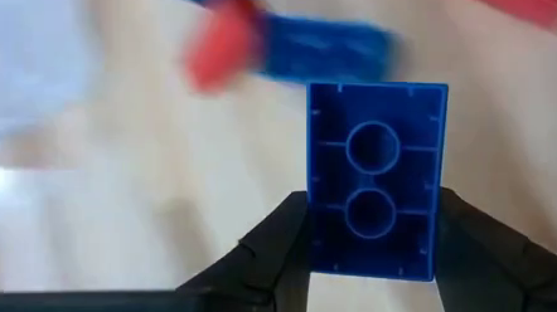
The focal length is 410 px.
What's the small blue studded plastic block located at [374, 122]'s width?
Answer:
0.030 meters
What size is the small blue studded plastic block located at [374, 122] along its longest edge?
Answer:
0.046 meters
